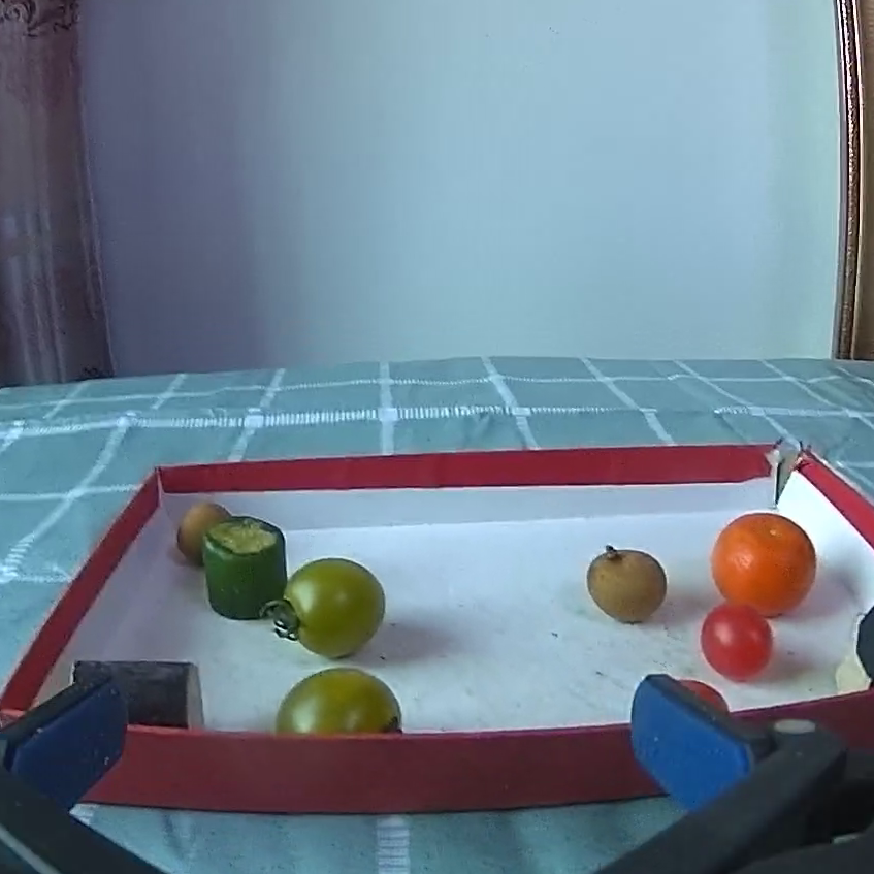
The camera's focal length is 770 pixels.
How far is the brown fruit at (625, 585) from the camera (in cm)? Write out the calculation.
True span ≈ 2.6 cm
Endpoints: (621, 621), (630, 550)
Span in the image = √((630 - 621)² + (621 - 550)²) = 72 px
Depth = focal length · true span / span in the image = 770 · 2.6 / 72 = 27.8 cm
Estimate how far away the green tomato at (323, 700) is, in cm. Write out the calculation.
True span ≈ 3.1 cm
Endpoints: (283, 700), (396, 700)
Span in the image = 396 - 283 = 113 px
Depth = focal length · true span / span in the image = 770 · 3.1 / 113 = 21.1 cm
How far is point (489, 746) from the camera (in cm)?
18.3
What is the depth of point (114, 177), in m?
1.21
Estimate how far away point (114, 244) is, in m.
1.26
